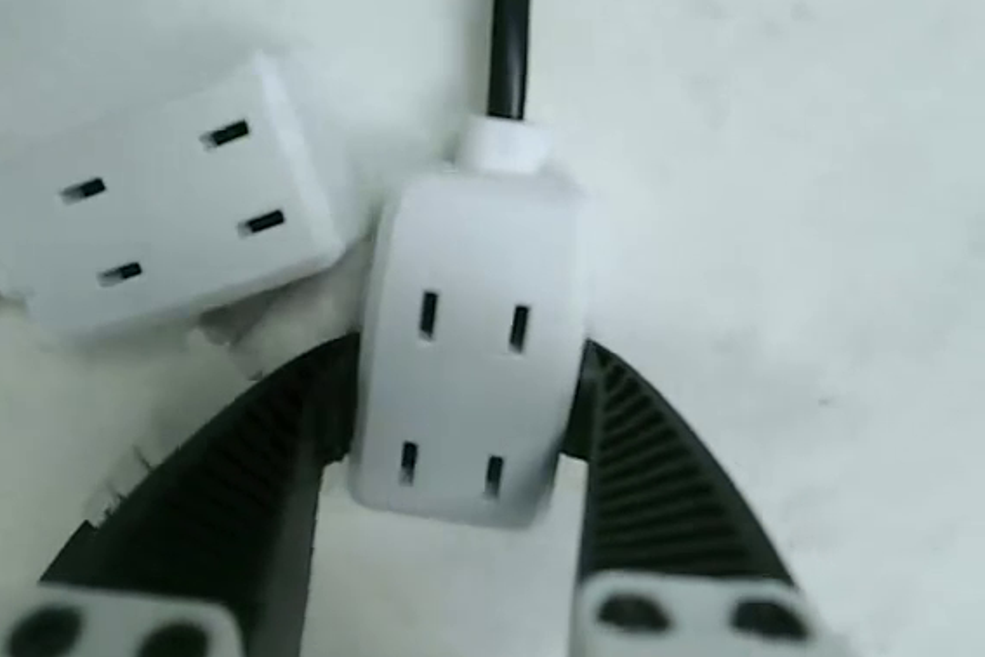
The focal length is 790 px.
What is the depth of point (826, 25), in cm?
10.8
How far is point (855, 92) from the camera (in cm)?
11.0
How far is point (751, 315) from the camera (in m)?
0.12
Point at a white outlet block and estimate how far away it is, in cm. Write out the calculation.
Pixel: (473, 289)
Endpoints: (449, 520), (501, 120)
Apparent size = sqrt((501 - 449)^2 + (520 - 120)^2) = 403 px
Physical size ≈ 6.0 cm
Distance from the camera = focal length * physical size / apparent size = 790 * 6.0 / 403 = 11.8 cm
